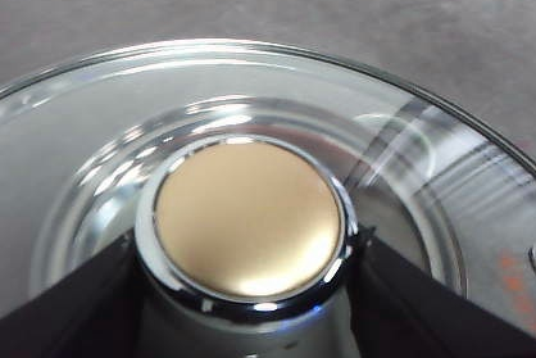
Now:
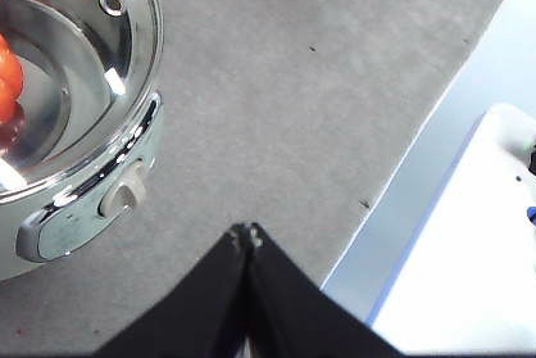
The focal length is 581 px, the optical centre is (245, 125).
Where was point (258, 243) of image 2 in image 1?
on the gripper
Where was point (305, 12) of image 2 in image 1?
out of view
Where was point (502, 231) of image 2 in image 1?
out of view
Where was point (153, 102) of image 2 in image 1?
hidden
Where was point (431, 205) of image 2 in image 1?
out of view
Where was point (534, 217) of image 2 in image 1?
out of view
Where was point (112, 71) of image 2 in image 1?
hidden
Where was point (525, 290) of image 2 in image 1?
out of view
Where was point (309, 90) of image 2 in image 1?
out of view
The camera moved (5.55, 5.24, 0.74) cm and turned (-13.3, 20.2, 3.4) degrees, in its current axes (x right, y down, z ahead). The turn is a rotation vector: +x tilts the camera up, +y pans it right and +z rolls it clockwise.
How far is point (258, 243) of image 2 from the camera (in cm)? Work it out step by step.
In image 1: it moves with the camera, so can't triangulate
Depth ≈ 11.8 cm
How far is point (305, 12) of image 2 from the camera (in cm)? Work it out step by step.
In image 1: out of view, so can't triangulate
Depth ≈ 58.2 cm
